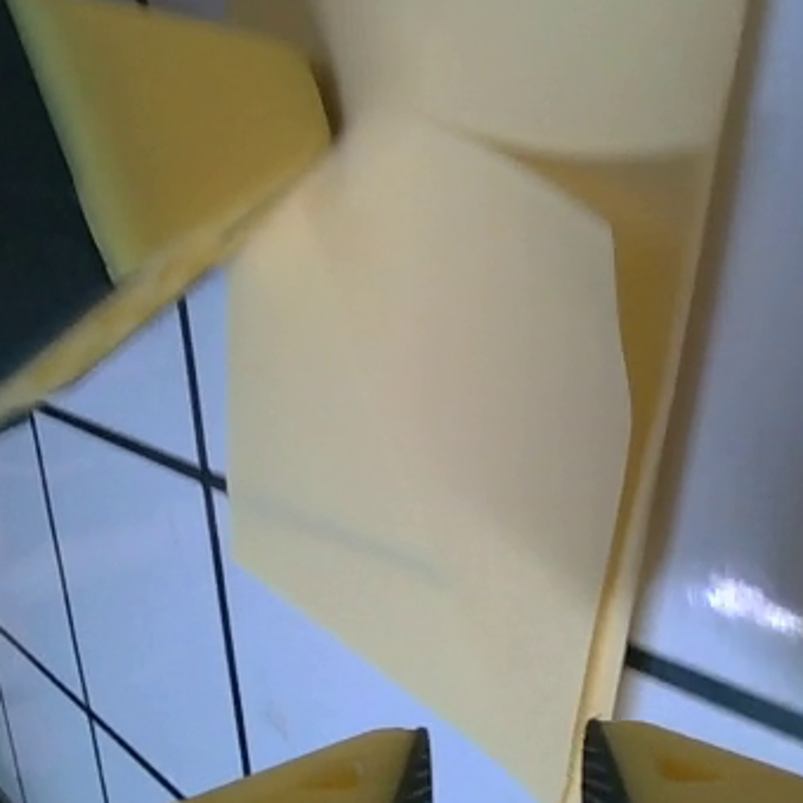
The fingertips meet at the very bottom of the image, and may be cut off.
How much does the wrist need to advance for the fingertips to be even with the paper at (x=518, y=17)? Approx. 0.049 meters.
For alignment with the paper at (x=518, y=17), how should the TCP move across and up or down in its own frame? 0.001 meters to the right and 0.067 meters up.
